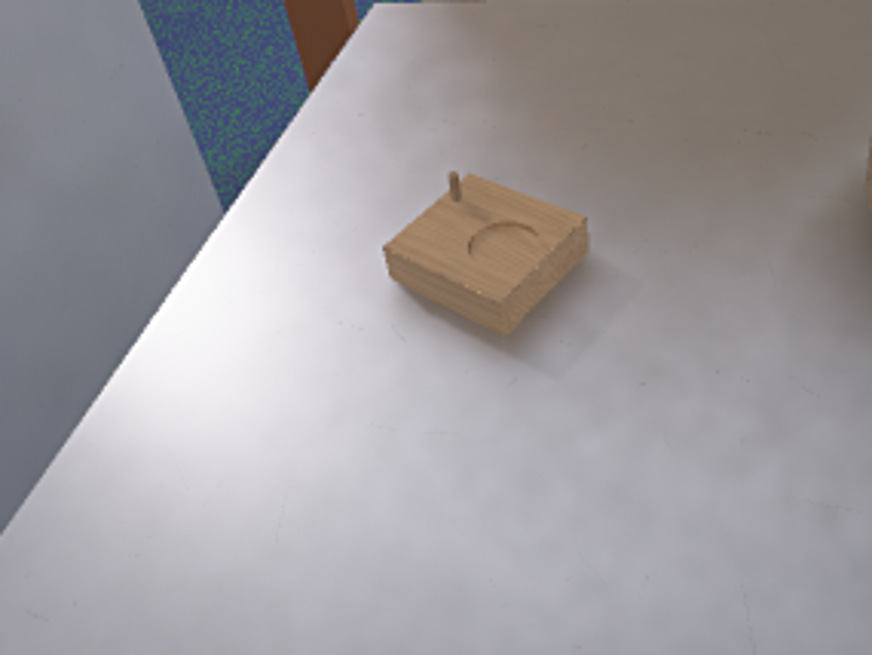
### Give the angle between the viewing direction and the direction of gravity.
44 degrees

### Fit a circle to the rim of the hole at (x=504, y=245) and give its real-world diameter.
4.4 centimeters

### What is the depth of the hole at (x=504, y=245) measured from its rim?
0.4 centimeters

